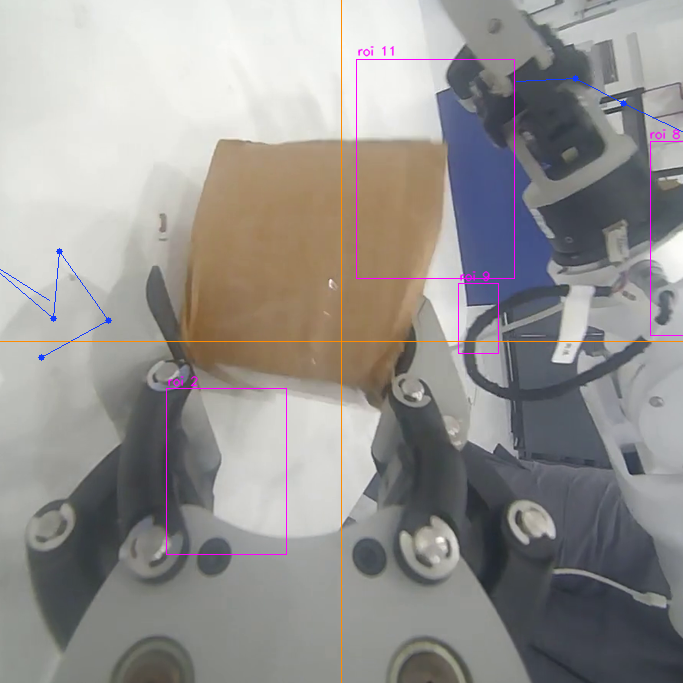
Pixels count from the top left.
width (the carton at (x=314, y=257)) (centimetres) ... 7.3
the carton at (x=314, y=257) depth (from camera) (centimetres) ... 10.9
